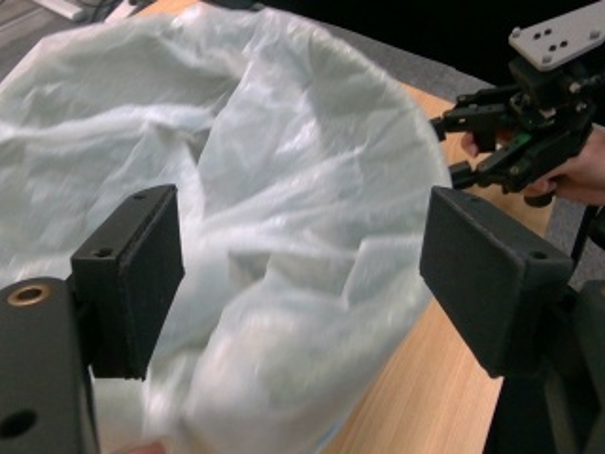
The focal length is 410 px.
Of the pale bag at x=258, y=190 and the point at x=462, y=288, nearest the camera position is the point at x=462, y=288.
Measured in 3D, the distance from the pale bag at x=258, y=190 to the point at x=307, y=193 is 3.6 cm.
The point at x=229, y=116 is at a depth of 22.6 cm.
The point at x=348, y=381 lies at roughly 14.0 cm from the camera.
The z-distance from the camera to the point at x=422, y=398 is 32.4 cm.
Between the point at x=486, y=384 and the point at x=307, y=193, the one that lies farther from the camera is the point at x=486, y=384.
